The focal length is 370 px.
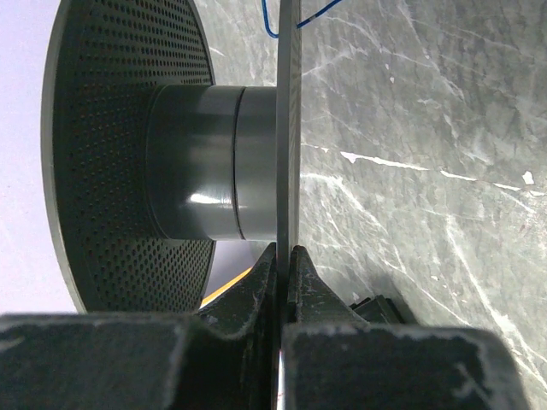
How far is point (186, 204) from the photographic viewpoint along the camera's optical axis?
15.9cm

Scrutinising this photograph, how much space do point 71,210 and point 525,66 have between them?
0.769 ft

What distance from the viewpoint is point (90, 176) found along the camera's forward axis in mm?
121

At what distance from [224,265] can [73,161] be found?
55.9 centimetres

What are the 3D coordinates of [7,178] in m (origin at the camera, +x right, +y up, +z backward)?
(-0.320, 0.032, -0.469)

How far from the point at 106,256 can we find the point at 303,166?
320mm

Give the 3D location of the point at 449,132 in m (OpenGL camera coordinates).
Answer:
(0.126, 0.052, -0.255)

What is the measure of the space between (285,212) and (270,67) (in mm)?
344

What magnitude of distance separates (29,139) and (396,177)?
1.428 feet

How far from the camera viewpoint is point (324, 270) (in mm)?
477

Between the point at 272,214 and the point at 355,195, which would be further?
the point at 355,195

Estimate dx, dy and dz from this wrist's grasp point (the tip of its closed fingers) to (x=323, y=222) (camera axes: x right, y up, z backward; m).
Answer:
(0.054, -0.003, -0.289)

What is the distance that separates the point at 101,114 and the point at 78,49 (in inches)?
0.80

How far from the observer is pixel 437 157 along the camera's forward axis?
0.887 ft

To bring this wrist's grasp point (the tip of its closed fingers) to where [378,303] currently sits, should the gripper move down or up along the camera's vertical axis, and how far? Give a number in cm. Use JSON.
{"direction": "down", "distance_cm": 7.7}

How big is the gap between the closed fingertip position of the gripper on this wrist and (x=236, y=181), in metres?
0.036

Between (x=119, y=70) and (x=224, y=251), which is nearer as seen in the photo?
(x=119, y=70)

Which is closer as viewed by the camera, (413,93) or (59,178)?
(59,178)

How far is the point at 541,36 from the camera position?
18.6 centimetres

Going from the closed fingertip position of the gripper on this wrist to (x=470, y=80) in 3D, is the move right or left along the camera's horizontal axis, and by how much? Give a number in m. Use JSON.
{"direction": "right", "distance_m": 0.121}

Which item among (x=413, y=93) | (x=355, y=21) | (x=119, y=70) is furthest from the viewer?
(x=355, y=21)

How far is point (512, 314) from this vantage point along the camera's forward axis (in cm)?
26.2

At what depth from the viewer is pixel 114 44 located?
13.3cm

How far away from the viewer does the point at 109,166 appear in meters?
0.131

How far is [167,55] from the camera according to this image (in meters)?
0.171

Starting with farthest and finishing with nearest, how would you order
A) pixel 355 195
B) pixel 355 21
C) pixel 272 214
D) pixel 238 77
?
pixel 238 77 → pixel 355 195 → pixel 355 21 → pixel 272 214

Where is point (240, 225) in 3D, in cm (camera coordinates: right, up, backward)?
(-1.4, -0.9, -16.6)
